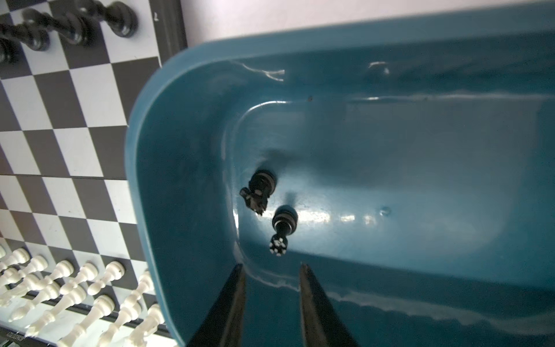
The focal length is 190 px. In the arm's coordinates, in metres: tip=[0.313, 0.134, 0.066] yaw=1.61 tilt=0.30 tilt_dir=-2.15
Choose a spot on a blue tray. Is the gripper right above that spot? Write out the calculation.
Blue tray: pixel (399, 114)
Going straight down, the gripper lands at: (278, 240)
Gap right in the picture ≈ 0.062 m
Gap up in the picture ≈ 0.069 m
Picture right, in the arm's axes = (cos(yaw), sin(yaw)) = (cos(1.61), sin(1.61)) = (-0.039, 0.999)
Picture up, in the arm's axes = (-sin(yaw), cos(yaw)) = (-0.999, -0.039)
Move = gap right × picture right + gap up × picture up = 0.062 × (-0.039, 0.999) + 0.069 × (-0.999, -0.039) = (-0.071, 0.059) m
Target = tip + move = (0.313, 0.134) + (-0.071, 0.059) = (0.242, 0.193) m
Length of the move = √((-0.071)² + 0.059²) = 0.092 m
Lined up (within 0.02 m)? 0.092 ≥ 0.02, so no
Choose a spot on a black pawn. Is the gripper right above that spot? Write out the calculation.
Black pawn: pixel (118, 15)
Going straight down, the gripper lands at: (278, 240)
Gap right in the picture ≈ -0.087 m
Gap up in the picture ≈ 0.116 m
Picture right, in the arm's axes = (cos(yaw), sin(yaw)) = (cos(1.61), sin(1.61)) = (-0.039, 0.999)
Picture up, in the arm's axes = (-sin(yaw), cos(yaw)) = (-0.999, -0.039)
Move = gap right × picture right + gap up × picture up = -0.087 × (-0.039, 0.999) + 0.116 × (-0.999, -0.039) = (-0.112, -0.091) m
Target = tip + move = (0.313, 0.134) + (-0.112, -0.091) = (0.201, 0.043) m
Length of the move = √((-0.112)² + (-0.091)²) = 0.144 m
Lined up (within 0.02 m)? 0.144 ≥ 0.02, so no
